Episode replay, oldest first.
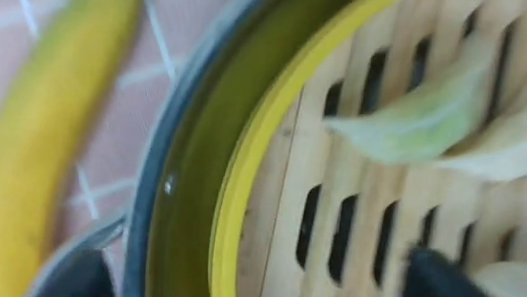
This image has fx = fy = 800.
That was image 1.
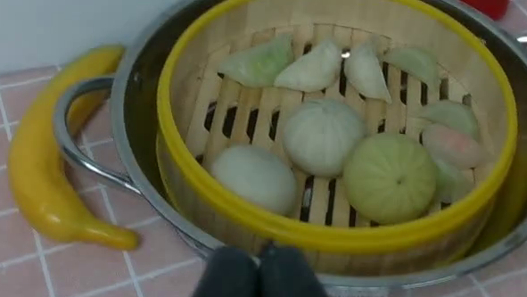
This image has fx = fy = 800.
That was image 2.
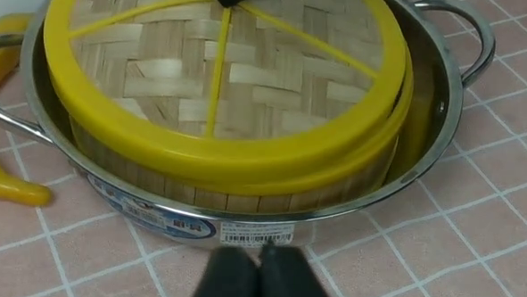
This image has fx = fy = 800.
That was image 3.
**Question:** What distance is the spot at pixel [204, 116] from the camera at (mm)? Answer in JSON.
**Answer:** {"estimate_mm": 437}

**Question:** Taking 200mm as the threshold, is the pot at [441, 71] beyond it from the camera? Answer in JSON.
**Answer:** {"estimate": true}

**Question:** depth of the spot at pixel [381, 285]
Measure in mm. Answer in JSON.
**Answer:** {"estimate_mm": 484}

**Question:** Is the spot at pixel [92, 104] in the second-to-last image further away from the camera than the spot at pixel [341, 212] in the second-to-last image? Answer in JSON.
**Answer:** {"estimate": true}

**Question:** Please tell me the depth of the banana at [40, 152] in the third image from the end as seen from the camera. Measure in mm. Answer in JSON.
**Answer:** {"estimate_mm": 280}

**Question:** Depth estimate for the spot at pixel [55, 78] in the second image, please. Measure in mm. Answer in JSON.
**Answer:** {"estimate_mm": 539}

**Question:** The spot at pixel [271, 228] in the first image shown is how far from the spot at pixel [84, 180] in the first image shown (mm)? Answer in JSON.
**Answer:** {"estimate_mm": 87}

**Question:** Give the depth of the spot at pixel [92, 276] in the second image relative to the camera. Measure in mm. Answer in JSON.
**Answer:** {"estimate_mm": 478}

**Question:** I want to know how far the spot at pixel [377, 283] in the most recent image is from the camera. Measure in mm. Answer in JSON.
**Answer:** {"estimate_mm": 485}

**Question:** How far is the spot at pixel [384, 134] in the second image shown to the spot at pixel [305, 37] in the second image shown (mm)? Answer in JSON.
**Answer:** {"estimate_mm": 137}

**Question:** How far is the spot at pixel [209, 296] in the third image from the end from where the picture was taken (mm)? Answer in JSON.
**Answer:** {"estimate_mm": 249}

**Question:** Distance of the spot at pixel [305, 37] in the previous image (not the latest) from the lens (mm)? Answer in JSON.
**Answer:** {"estimate_mm": 573}

